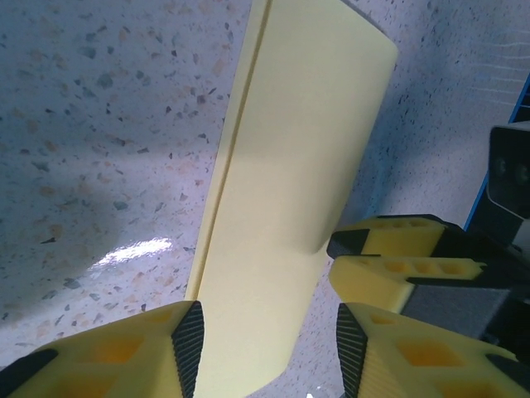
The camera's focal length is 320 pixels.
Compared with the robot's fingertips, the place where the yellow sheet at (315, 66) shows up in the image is higher.
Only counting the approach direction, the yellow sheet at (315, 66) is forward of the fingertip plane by 7.7 cm.
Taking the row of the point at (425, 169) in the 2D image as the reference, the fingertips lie below it.
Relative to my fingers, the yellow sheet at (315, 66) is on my right.
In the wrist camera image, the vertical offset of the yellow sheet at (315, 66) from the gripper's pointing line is 6.1 cm up.
